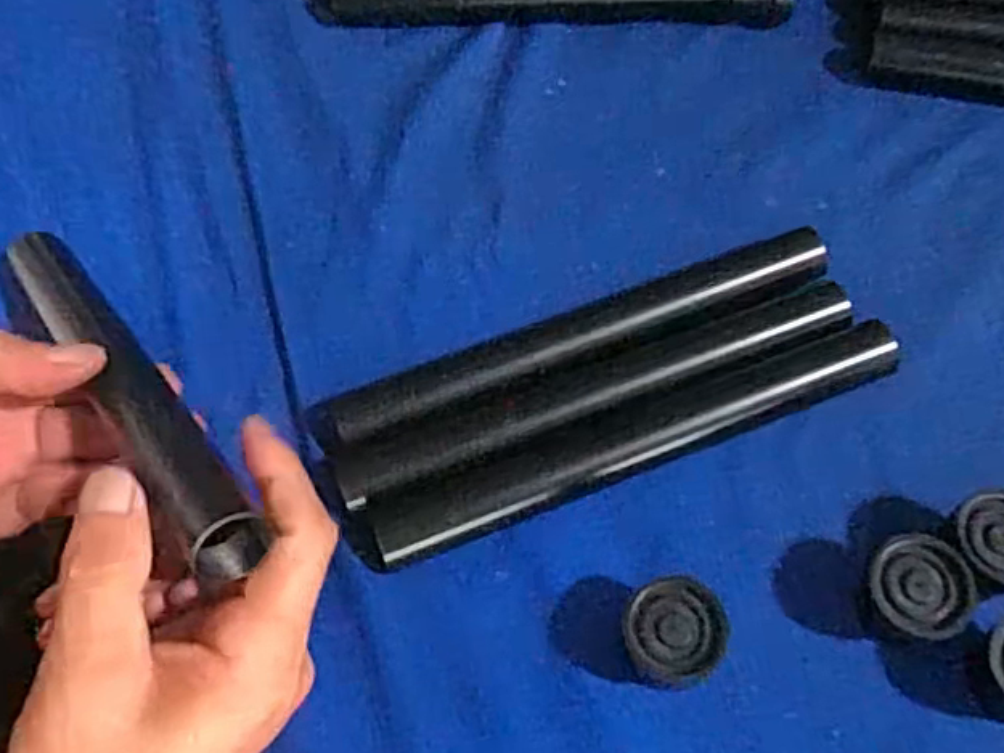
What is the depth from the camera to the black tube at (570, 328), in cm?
38.6
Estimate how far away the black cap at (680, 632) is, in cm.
31.6
